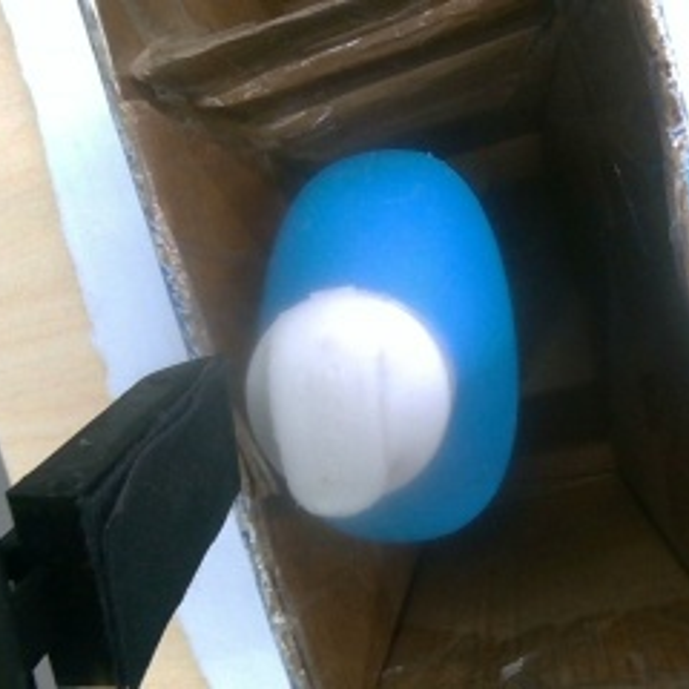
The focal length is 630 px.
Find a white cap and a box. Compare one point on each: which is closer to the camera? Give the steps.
White cap: pixel (351, 386), depth ≈ 9.0 cm
Box: pixel (604, 587), depth ≈ 18.0 cm
Compare the depths: 9.0 < 18.0
Closer to the camera: white cap
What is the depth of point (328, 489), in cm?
9.3
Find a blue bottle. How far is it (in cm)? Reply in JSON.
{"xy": [386, 363], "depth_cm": 9.0}
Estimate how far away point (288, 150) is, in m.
0.196
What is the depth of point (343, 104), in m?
0.183
